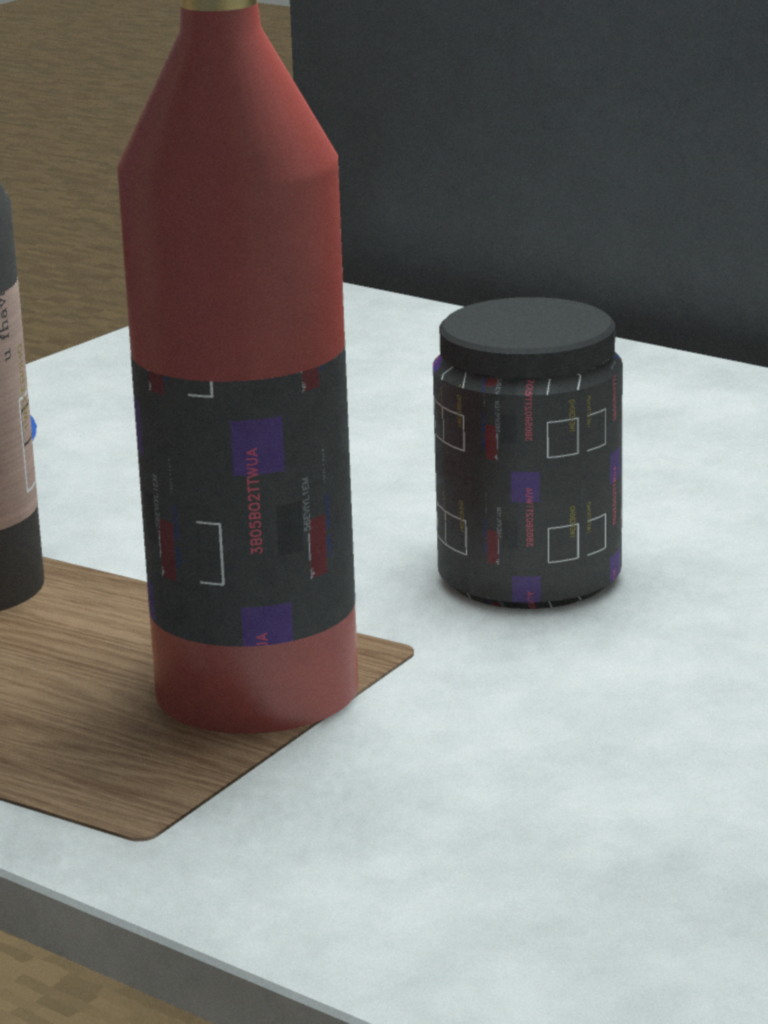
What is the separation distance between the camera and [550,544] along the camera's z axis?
3.768 ft

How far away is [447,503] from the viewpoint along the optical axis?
1165mm

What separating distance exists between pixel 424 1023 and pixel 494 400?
1.157 ft

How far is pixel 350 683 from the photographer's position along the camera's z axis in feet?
3.531

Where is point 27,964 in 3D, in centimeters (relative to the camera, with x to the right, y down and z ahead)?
(-34.1, 43.3, 242.1)

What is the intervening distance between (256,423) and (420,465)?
346mm

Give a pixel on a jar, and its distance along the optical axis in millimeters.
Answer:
[528,452], 1131 millimeters

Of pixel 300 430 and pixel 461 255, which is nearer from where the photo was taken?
pixel 300 430

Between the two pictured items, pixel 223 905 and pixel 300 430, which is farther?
pixel 300 430

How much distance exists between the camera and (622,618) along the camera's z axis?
115.3cm

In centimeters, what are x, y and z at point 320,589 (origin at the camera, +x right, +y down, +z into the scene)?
(-2.6, 3.2, 104.3)

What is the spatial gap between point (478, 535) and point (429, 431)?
0.243 metres

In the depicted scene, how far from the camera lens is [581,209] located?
1.565m

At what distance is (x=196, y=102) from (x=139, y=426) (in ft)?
0.457

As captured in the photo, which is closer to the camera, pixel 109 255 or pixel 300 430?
pixel 300 430

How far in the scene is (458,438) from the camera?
1.144 m

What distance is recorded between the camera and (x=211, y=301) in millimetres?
984

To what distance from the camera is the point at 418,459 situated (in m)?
1.351
